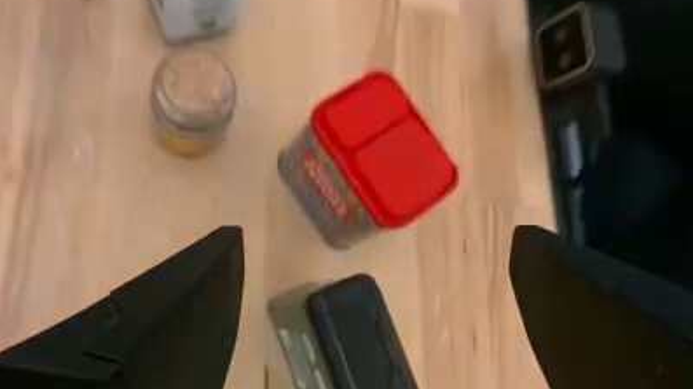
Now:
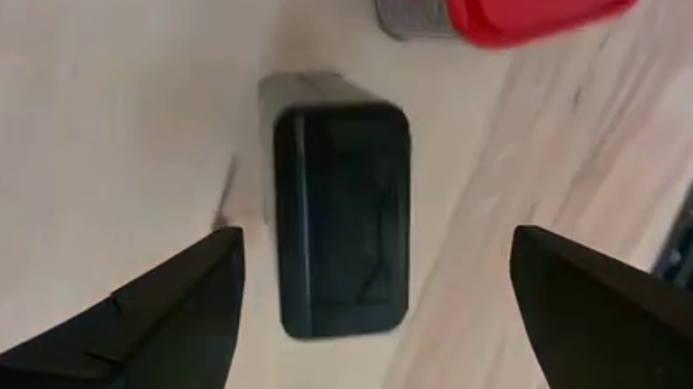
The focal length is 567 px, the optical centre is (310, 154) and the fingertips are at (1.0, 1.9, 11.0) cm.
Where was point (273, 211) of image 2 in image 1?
[321, 359]
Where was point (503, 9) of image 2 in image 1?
[397, 206]
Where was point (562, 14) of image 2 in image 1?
[428, 198]
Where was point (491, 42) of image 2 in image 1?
[398, 225]
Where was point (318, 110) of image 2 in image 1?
[324, 290]
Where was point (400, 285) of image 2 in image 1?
[408, 375]
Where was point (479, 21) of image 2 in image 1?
[388, 216]
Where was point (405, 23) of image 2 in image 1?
[345, 235]
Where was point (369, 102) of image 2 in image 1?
[347, 277]
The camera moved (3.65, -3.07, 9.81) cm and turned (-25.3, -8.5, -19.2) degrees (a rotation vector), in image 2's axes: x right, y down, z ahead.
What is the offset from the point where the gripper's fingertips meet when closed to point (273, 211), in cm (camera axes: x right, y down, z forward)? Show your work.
In image 1: (321, 359)
Lens distortion: small
Without the rotation = (321, 359) rotated by (25.3, 8.5, 19.2) degrees = (379, 111)
Parallax in x = 379 - 273 = 106 px
Pixels from centre = 379 - 310 = 69 px
Depth = (focal length * move right - pixels from centre * move ahead) / parallax = (567 * 3.65 - 69 * 9.81) / 106 = (2069.55 - 676.89) / 106 = 1392.66 / 106 = 13.1 cm
Right of the camera = (x - centre x) * depth / focal length = (273 - 310) * 13.1 / 567 = -0.9 cm
Down from the camera = (y - centre y) * depth / focal length = (211 - 154) * 13.1 / 567 = 1.3 cm
Offset = (right, down, depth) - fingertips = (-0.9, 1.3, 13.1) - (1.0, 1.9, 11.0) = (-1.9, -0.6, 2.1) cm
If I closed now, would that point be between the fingertips? no
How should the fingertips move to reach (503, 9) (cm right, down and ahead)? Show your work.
In image 1: (397, 206)
Lens distortion: small, but there's too little parallax to triangulate reliably
Depth ~ 12.4 cm
Right of the camera = (x - centre x) * depth / focal length = (503 - 310) * 12.4 / 567 = 4.2 cm
Down from the camera = (y - centre y) * depth / focal length = (9 - 154) * 12.4 / 567 = -3.2 cm
Offset = (right, down, depth) - fingertips = (4.2, -3.2, 12.4) - (1.0, 1.9, 11.0) = (3.2, -5.1, 1.4) cm
If I closed now, would that point be between the fingertips? no
